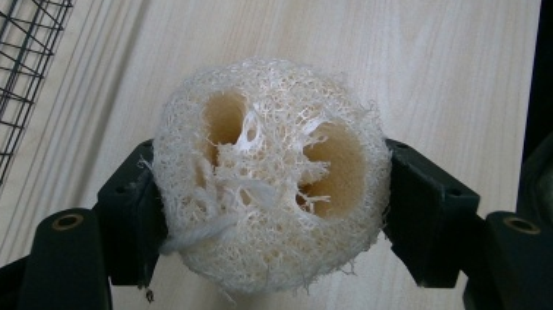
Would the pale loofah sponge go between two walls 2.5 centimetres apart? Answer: no
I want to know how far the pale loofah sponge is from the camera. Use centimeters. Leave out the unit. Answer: 6.7
